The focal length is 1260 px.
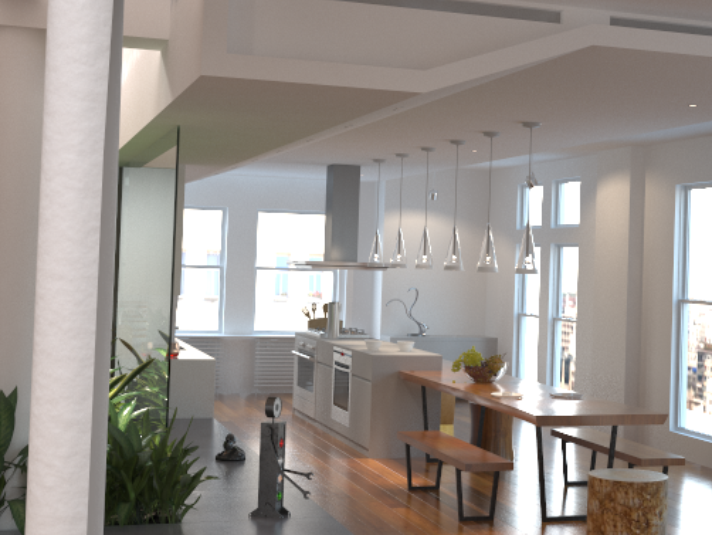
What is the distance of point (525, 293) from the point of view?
1418cm

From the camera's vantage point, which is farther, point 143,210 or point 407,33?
point 143,210

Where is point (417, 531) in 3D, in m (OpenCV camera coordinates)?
(0.37, 1.56, 7.50)

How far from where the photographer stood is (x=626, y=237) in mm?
11287

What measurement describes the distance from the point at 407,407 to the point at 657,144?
324 cm

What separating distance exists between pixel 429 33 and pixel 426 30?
16 millimetres

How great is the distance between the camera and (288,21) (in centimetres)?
498

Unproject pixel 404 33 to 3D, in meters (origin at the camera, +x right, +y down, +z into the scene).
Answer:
(0.20, -0.95, 5.10)

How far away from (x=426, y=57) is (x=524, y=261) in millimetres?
3182

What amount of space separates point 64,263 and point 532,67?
4.31 meters

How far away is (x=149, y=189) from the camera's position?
7901mm

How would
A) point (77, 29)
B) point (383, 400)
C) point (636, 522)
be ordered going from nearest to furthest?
point (77, 29), point (636, 522), point (383, 400)

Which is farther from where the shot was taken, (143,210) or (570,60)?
(143,210)

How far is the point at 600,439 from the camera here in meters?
8.78

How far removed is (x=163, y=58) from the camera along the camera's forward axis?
6021 mm

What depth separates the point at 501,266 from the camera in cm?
1461

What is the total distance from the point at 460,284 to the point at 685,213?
4.62 m

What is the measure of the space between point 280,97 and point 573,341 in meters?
8.05

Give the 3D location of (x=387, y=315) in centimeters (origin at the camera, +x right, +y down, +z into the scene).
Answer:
(38, 56, 1475)

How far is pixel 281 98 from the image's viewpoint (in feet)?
17.6

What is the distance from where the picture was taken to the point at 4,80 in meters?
5.68

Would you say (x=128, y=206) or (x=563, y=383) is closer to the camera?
(x=128, y=206)

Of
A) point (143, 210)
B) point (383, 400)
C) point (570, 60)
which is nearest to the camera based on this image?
point (570, 60)
